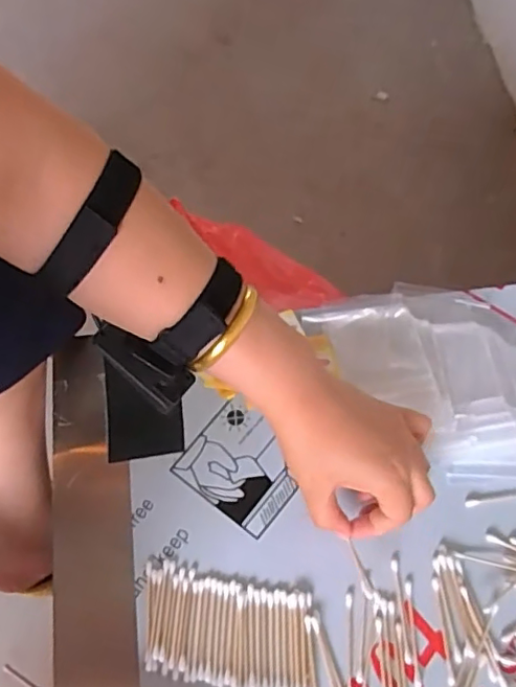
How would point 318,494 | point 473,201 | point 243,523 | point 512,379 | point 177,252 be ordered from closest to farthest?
point 177,252 < point 318,494 < point 243,523 < point 512,379 < point 473,201

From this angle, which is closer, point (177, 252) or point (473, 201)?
point (177, 252)

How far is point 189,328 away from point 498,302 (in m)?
0.321

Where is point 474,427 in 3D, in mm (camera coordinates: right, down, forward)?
(163, 68, 475)

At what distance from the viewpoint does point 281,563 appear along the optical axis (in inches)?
17.03

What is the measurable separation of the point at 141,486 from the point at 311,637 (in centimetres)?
17.1

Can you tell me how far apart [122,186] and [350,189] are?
1.011m

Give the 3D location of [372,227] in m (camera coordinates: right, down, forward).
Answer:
(0.219, -0.218, 1.288)

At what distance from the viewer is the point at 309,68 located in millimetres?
1439

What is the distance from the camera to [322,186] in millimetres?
1325

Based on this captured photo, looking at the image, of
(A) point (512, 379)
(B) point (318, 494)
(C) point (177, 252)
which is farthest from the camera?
(A) point (512, 379)

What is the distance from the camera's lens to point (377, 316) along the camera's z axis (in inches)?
20.91

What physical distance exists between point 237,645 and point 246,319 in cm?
23.1

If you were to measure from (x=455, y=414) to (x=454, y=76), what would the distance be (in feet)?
3.672

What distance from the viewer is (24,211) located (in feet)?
1.007

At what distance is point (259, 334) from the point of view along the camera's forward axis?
0.373 m

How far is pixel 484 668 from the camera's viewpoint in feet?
1.314

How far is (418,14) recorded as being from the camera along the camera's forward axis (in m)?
1.518

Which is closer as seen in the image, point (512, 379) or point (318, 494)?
point (318, 494)

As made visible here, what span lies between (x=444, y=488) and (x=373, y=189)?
36.29 inches

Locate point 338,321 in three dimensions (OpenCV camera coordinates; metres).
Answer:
(0.066, -0.014, 0.535)

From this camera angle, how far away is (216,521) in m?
0.448

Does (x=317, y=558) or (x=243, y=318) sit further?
(x=317, y=558)
